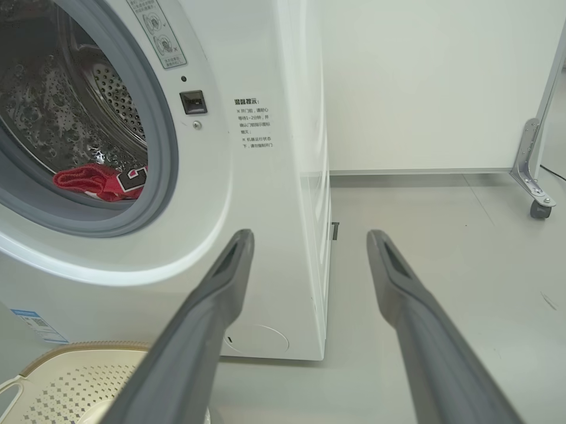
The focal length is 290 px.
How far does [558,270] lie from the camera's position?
1.952ft

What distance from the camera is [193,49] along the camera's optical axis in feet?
0.784

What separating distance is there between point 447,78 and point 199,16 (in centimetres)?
71.8

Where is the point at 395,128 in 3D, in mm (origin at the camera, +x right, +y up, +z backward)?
(324, 241, -814)

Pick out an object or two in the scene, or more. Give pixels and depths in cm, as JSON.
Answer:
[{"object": "caster", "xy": [539, 208], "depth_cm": 71.5}, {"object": "clothes", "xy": [92, 179], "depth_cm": 43.6}, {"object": "basket", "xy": [56, 383], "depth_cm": 44.2}]

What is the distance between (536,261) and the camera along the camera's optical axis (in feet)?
2.049

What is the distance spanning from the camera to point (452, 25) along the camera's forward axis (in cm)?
63.5

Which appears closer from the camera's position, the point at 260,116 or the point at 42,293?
the point at 260,116

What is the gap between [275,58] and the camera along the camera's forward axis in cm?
22.2

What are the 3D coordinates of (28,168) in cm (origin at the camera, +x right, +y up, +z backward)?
(-36.4, 6.3, -42.1)

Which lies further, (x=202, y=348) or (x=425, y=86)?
(x=425, y=86)

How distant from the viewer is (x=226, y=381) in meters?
0.501

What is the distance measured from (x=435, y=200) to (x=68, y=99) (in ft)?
3.137

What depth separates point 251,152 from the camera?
0.270 m

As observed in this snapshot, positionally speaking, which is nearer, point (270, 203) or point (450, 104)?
point (270, 203)

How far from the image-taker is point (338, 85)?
0.769 meters

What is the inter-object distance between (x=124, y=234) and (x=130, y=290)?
0.093m

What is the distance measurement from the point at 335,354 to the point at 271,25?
20.03 inches
